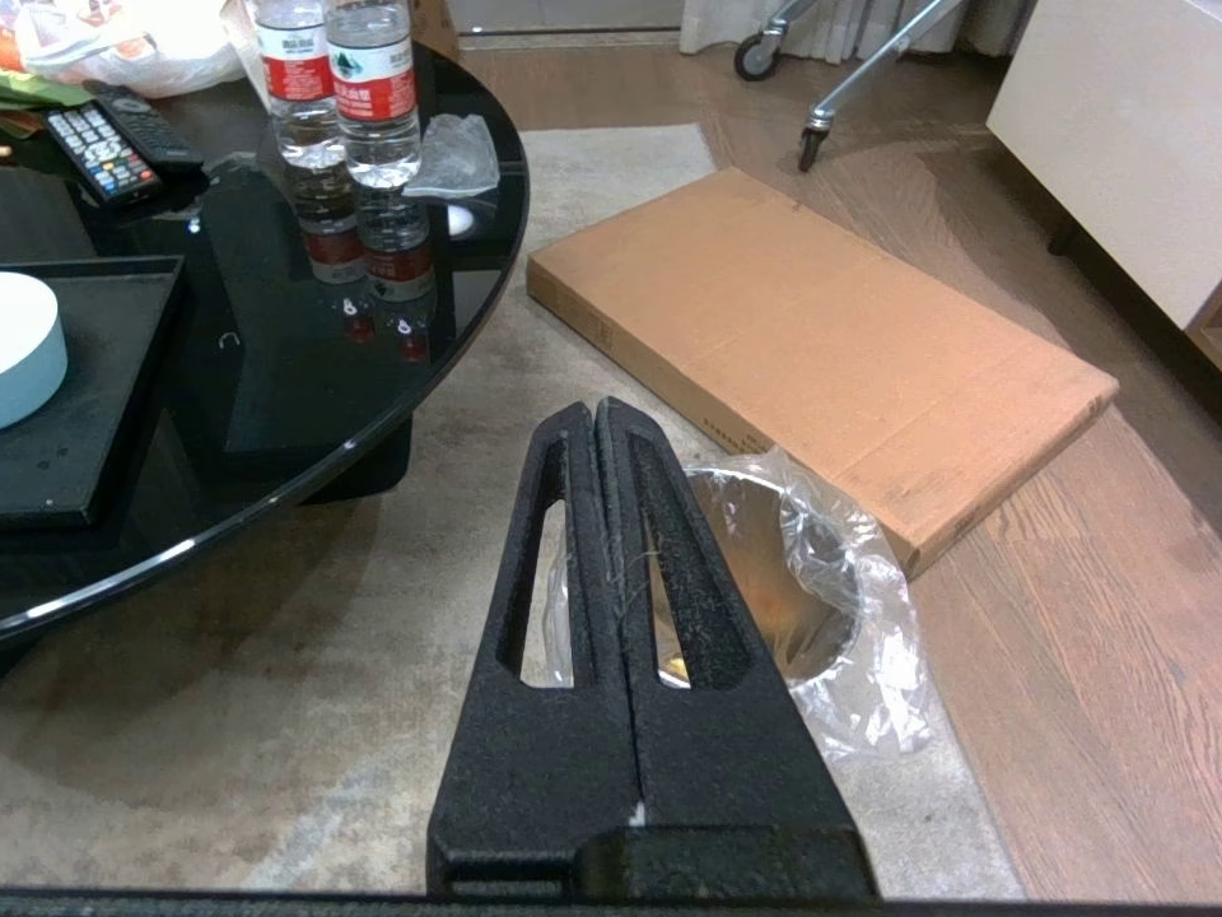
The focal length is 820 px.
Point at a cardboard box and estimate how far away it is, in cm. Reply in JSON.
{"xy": [801, 341], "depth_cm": 111.7}
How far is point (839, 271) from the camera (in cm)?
121.9
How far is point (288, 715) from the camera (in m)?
0.834
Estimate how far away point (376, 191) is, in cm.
70.0
